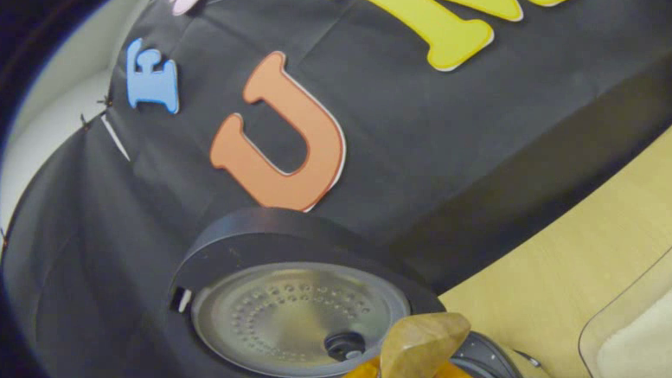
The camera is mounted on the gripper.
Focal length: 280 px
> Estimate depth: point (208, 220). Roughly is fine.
726 millimeters.
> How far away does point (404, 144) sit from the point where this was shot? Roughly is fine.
466 millimeters.
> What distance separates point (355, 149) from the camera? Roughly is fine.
504 millimeters.
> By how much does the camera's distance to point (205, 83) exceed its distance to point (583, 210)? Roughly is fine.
194 millimeters.
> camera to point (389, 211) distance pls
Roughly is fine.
533 millimeters.
